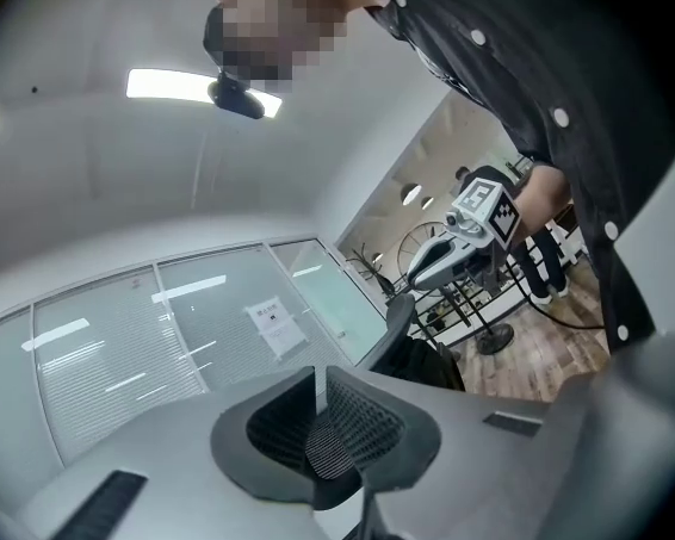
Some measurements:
How do the surface at (401, 230) and the surface at (332, 285) compare, which is closer to the camera? Between the surface at (401, 230) and the surface at (332, 285), the one closer to the camera is the surface at (332, 285).
What depth would a depth sensor at the camera report for the surface at (260, 234)? Use m. From the viewpoint of this photo, the surface at (260, 234) is 1.98 meters away.
what depth is the surface at (309, 156) at
Use m. The picture puts the surface at (309, 156) at a depth of 2.61 meters.
Let me know the depth of the surface at (324, 308). Use m. The camera depth at the surface at (324, 308) is 2.00 meters.
